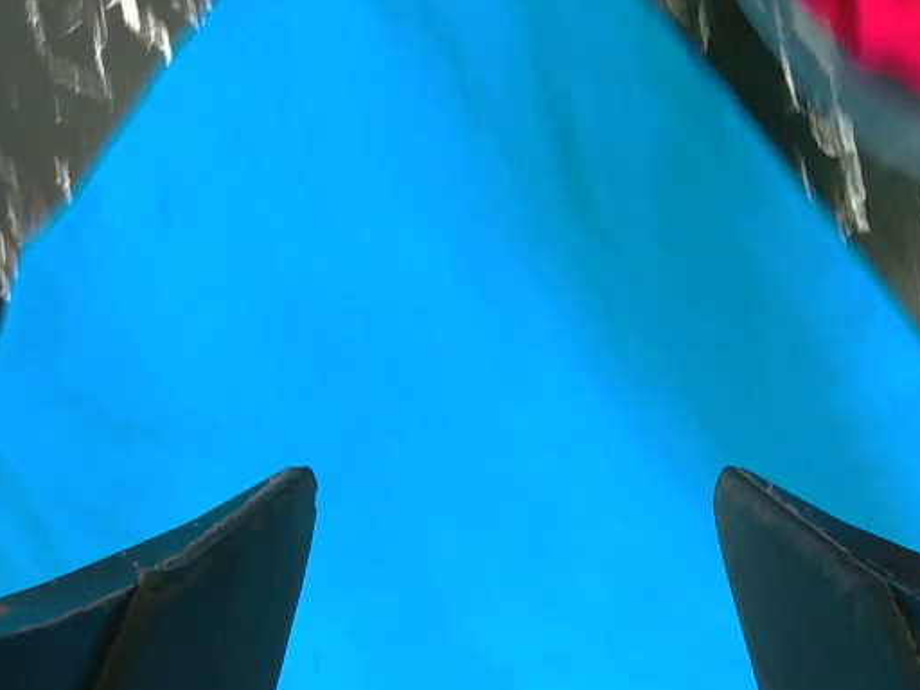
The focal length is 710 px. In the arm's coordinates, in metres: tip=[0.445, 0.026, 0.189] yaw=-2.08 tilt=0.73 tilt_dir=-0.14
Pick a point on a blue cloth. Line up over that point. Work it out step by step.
Blue cloth: pixel (435, 234)
Spot straight below the gripper: (639, 364)
Offset right in the image ≈ -0.096 m
Offset up in the image ≈ 0.059 m
Image right, in the arm's axes = (cos(yaw), sin(yaw)) = (cos(-2.08), sin(-2.08)) = (-0.487, -0.873)
Image up, in the arm's axes = (-sin(yaw), cos(yaw)) = (0.873, -0.487)
Move = offset right × image right + offset up × image up = -0.096 × (-0.487, -0.873) + 0.059 × (0.873, -0.487) = (0.098, 0.055) m
Goal = tip + move = (0.445, 0.026) + (0.098, 0.055) = (0.543, 0.081) m
Length of the move = √(0.098² + 0.055²) = 0.112 m
Lined up already (within 0.02 m)? 0.112 ≥ 0.02, so no
